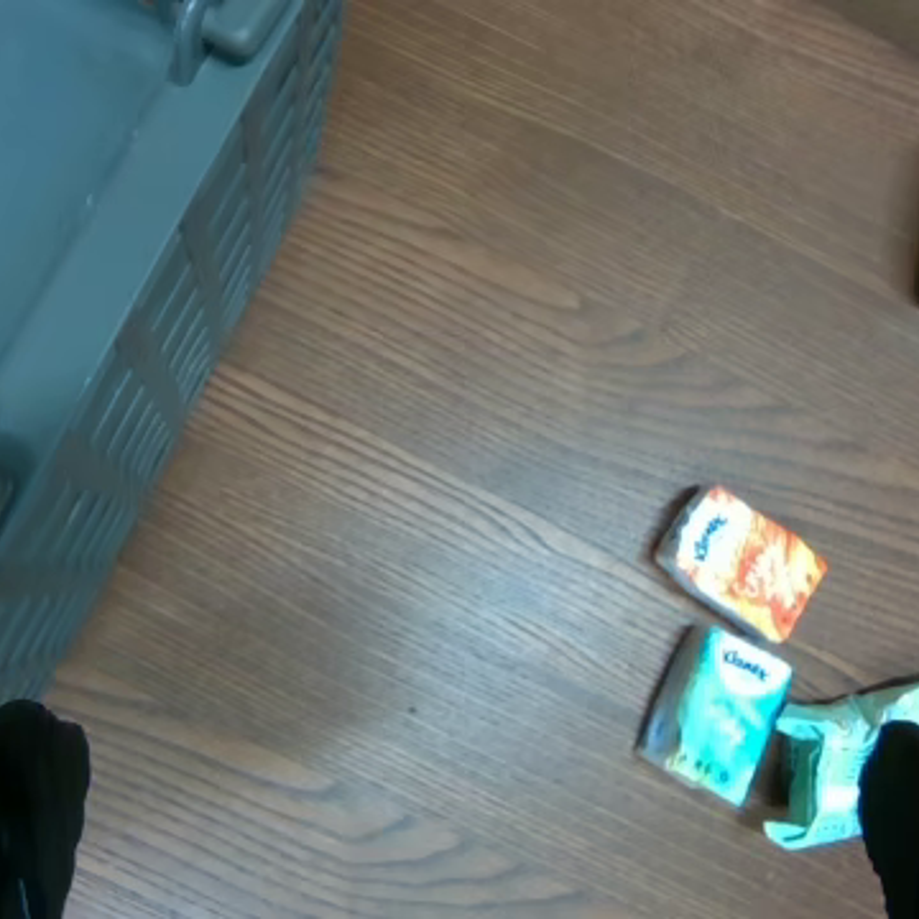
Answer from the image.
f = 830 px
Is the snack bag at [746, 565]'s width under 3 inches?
Yes
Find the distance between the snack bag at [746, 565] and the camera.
It's about 0.421 meters away.
